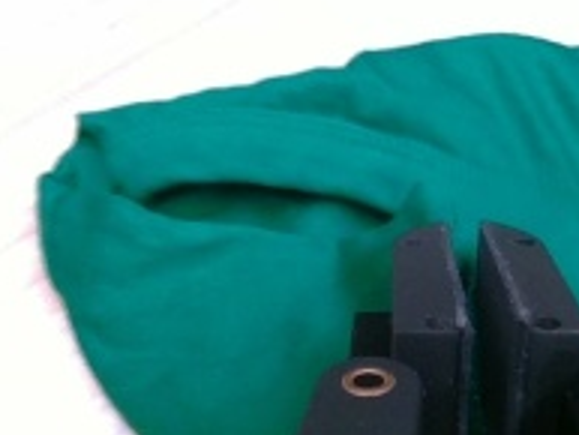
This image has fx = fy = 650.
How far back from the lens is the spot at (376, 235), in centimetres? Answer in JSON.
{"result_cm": 15.7}

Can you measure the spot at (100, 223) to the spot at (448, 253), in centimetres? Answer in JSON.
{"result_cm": 9.9}

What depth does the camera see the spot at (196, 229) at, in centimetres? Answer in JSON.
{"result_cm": 16.3}

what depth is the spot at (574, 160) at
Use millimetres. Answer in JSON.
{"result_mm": 160}

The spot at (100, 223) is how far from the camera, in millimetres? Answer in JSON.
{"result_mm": 169}

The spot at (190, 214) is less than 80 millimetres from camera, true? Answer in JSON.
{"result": false}

